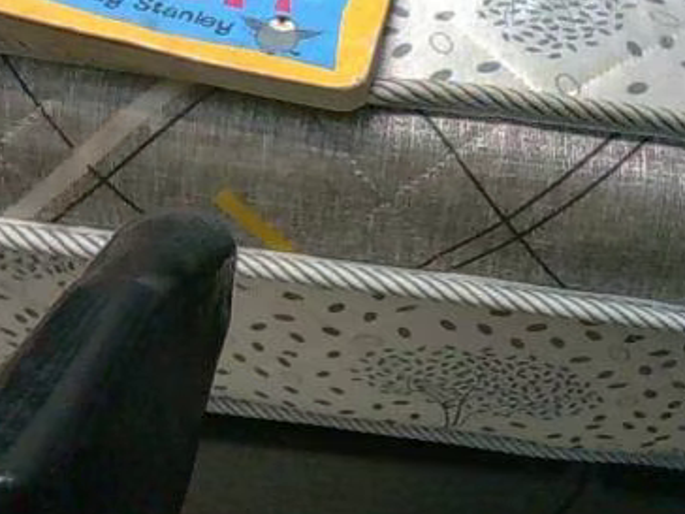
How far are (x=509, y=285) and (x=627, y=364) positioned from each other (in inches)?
2.69

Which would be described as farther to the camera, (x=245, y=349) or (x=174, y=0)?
(x=245, y=349)

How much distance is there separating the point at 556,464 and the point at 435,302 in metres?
0.160

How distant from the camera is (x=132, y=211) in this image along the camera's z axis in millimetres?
277

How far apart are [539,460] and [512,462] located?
0.044ft

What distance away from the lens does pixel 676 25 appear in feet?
0.903

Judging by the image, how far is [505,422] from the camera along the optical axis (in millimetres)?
359

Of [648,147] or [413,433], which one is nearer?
[648,147]

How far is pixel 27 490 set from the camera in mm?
59

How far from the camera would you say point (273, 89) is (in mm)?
241

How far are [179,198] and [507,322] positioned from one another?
128mm

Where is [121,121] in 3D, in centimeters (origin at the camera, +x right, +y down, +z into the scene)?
(-7.3, -4.5, 25.8)

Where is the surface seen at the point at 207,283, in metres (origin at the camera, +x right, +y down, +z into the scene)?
(-0.015, 0.003, 0.087)

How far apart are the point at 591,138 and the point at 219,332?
0.186 metres

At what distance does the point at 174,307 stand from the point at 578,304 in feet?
0.715

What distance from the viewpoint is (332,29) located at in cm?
25.3

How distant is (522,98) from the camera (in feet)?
0.815

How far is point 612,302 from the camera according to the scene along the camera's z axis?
0.269 meters

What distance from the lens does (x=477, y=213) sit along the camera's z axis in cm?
25.5

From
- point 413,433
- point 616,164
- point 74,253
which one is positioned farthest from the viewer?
point 413,433

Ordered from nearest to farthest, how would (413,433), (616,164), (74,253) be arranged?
(616,164) < (74,253) < (413,433)

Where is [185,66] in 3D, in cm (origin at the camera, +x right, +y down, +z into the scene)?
(-4.9, -5.9, 24.1)

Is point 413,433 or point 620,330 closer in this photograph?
point 620,330
